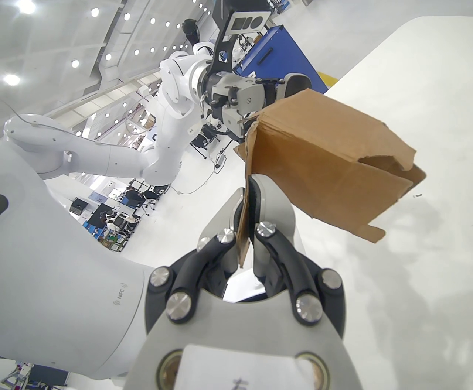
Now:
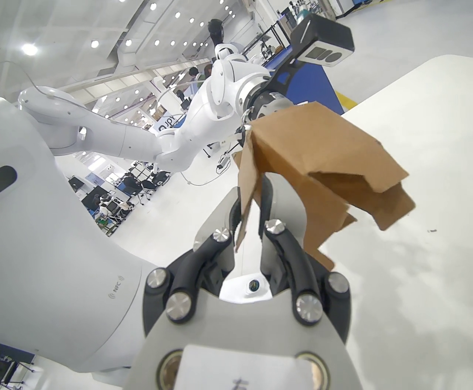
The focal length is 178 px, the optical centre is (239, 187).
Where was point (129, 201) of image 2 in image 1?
[135, 213]
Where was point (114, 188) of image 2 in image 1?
[118, 204]
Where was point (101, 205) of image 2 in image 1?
[108, 222]
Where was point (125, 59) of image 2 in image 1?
[108, 74]
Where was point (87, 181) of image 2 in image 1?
[91, 200]
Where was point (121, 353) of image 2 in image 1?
[133, 356]
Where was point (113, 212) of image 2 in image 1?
[121, 227]
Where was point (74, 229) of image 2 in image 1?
[72, 246]
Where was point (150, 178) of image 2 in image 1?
[151, 188]
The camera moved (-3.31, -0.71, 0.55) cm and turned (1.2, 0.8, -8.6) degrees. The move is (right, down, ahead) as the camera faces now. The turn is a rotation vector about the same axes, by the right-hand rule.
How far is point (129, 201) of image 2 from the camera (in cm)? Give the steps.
Match in image 1: (135, 213)
Lens distortion: small
Corrected for the turn = (135, 213) rotated by (-1.2, -0.8, 8.6) degrees = (128, 201)
Shift in x = 128 − 129 = -1 px, too small to triangulate
Depth by eye ≈ 452.6 cm
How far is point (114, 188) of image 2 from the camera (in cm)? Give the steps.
Match in image 1: (118, 204)
Lens distortion: too large to triangulate
Depth by eye ≈ 453.0 cm
